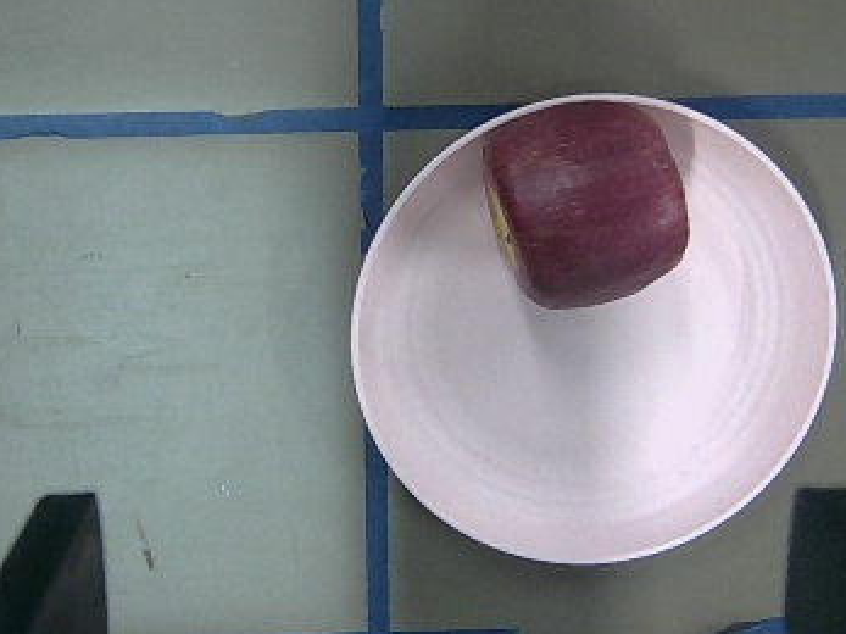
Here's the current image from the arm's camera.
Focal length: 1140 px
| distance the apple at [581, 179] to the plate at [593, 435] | 5.8 in |
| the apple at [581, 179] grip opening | 2.6 in |
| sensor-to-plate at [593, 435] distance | 19.5 in |
